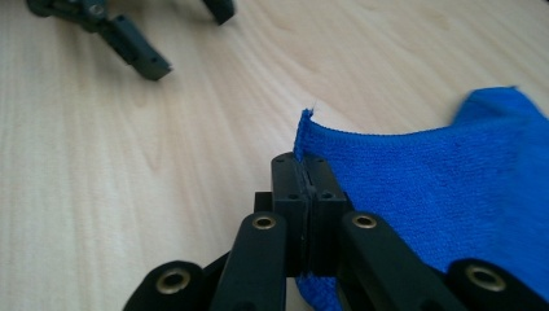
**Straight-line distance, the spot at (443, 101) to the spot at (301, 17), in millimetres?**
142

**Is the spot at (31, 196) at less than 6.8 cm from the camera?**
No.

